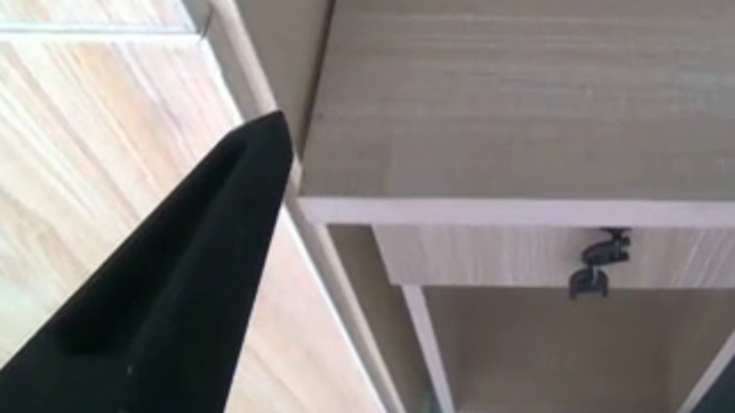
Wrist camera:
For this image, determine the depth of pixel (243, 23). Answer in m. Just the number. 0.334
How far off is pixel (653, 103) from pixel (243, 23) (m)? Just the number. 0.225
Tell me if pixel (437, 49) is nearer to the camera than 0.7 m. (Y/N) Y
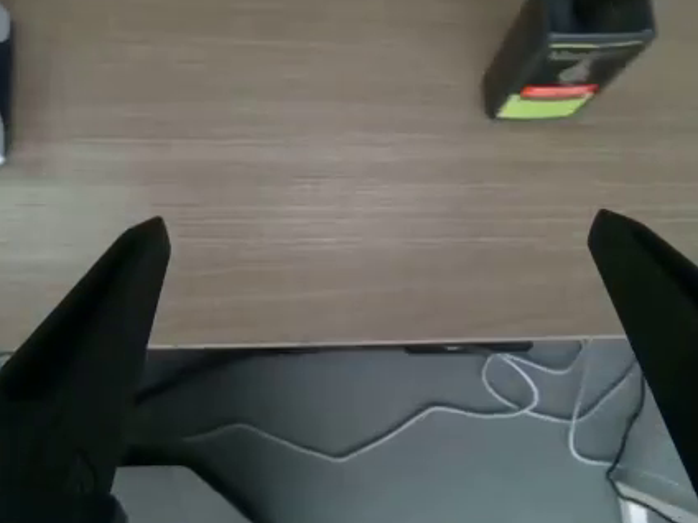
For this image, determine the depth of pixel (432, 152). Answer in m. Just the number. 0.358
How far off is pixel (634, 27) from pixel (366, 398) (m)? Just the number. 0.857
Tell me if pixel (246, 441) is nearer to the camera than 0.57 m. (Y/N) N
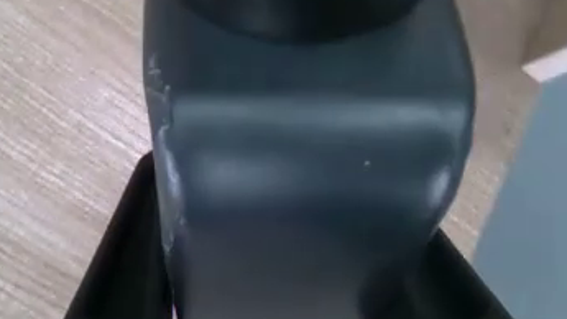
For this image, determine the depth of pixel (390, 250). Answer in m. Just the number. 0.076
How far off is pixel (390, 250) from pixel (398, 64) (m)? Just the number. 0.026
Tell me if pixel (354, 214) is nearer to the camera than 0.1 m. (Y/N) Y
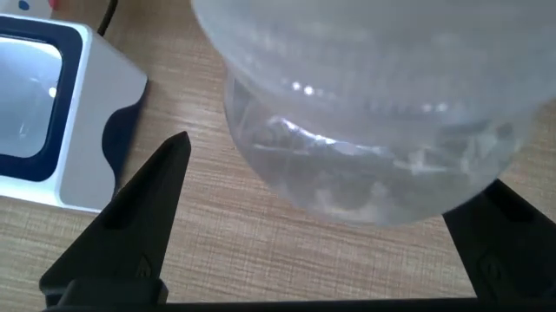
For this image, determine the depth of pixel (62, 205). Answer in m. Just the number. 0.156
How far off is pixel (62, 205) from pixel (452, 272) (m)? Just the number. 0.242
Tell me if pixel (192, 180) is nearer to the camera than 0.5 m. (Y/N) Y
